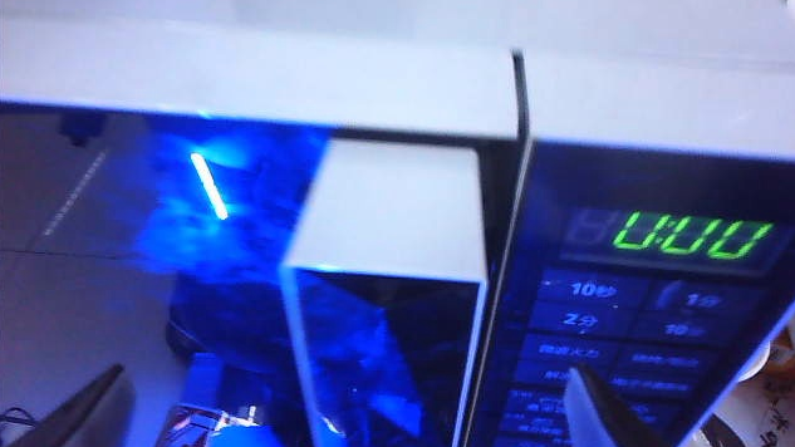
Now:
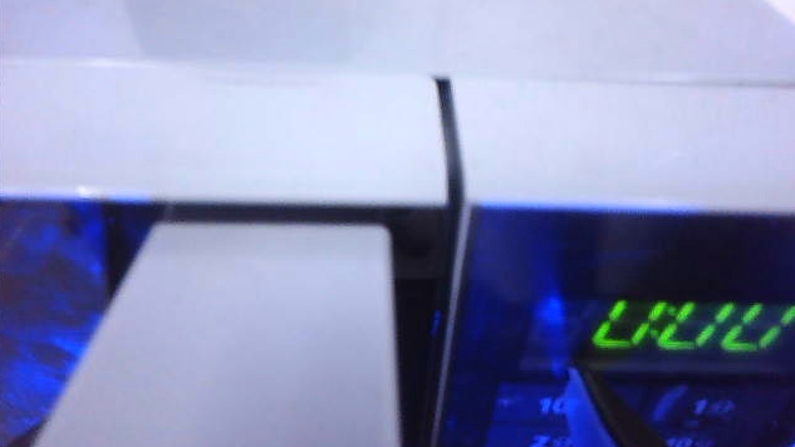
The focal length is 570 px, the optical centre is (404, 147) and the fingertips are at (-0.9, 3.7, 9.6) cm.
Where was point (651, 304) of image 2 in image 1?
[657, 217]
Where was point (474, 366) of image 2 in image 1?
[527, 254]
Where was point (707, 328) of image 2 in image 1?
[698, 239]
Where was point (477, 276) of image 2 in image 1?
[533, 189]
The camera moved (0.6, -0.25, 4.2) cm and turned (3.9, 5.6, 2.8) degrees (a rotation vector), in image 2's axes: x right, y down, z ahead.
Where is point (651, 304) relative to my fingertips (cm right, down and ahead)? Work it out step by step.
Match in image 1: (657, 217)
Lens distortion: small
With the camera's turn undone = (657, 217) rotated by (-3.9, -5.6, -2.8) degrees = (599, 243)
Parallax in y = 243 - 304 = -61 px
Pixels from centre = 243 - 147 = 96 px
Depth = (focal length * move down - pixels from centre * move ahead) / parallax = (570 * (-0.25) - 96 * 4.2) / (-61) = (-142.5 - 403.2) / (-61) = -545.7 / (-61) = 8.9 cm
Right of the camera = (x - centre x) * depth / focal length = (651 - 404) * 8.9 / 570 = 3.9 cm
Down from the camera = (y - centre y) * depth / focal length = (304 - 147) * 8.9 / 570 = 2.5 cm
From the fingertips = (right, down, depth) - fingertips = (3.9, 2.5, 8.9) - (-0.9, 3.7, 9.6) = (4.8, -1.2, -0.7) cm
Would the fingertips close on that exact spot? maybe
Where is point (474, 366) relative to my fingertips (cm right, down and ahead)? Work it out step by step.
Match in image 1: (527, 254)
Lens distortion: small
With the camera's turn undone = (527, 254) rotated by (-3.9, -5.6, -2.8) degrees = (477, 288)
Parallax in y = 288 - 366 = -78 px
Pixels from centre = 288 - 147 = 141 px
Depth = (focal length * move down - pixels from centre * move ahead) / parallax = (570 * (-0.25) - 141 * 4.2) / (-78) = (-142.5 - 592.2) / (-78) = -734.7 / (-78) = 9.4 cm
Right of the camera = (x - centre x) * depth / focal length = (474 - 404) * 9.4 / 570 = 1.2 cm
Down from the camera = (y - centre y) * depth / focal length = (366 - 147) * 9.4 / 570 = 3.6 cm
From the fingertips = (right, down, depth) - fingertips = (1.2, 3.6, 9.4) - (-0.9, 3.7, 9.6) = (2.1, -0.1, -0.2) cm
Would the fingertips close on that exact spot? maybe
